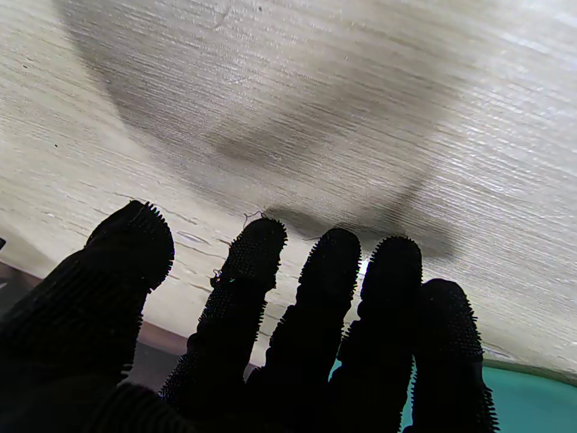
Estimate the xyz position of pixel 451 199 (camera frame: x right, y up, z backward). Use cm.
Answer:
(4.8, 0.5, -10.3)

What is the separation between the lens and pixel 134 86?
0.101 metres

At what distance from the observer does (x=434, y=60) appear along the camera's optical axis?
0.072 meters

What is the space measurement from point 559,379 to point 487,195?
0.522 ft

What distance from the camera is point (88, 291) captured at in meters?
0.063

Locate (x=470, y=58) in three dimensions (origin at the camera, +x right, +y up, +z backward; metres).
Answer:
(0.036, 0.031, -0.070)

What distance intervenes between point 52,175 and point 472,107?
20.0 cm

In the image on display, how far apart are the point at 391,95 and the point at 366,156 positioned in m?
0.020

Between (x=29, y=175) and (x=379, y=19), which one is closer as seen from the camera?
(x=379, y=19)

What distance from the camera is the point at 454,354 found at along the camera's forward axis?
0.093m

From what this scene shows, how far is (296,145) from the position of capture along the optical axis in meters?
0.102

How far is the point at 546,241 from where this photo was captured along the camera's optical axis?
0.347 feet

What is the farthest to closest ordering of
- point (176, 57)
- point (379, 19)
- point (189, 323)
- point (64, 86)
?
point (189, 323), point (64, 86), point (176, 57), point (379, 19)

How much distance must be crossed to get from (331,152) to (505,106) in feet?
0.138

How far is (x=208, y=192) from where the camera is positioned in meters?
0.140

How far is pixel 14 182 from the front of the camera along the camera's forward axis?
20.1cm

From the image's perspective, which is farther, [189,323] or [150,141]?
[189,323]

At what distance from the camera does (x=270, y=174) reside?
11.8 cm

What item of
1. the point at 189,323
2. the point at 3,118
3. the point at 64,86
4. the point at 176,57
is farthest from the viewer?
the point at 189,323

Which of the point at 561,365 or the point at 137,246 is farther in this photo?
the point at 561,365

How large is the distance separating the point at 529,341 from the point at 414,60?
15.5 centimetres

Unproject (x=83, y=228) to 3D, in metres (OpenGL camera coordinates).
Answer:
(-0.158, -0.009, -0.238)

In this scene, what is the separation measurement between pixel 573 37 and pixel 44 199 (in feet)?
0.868
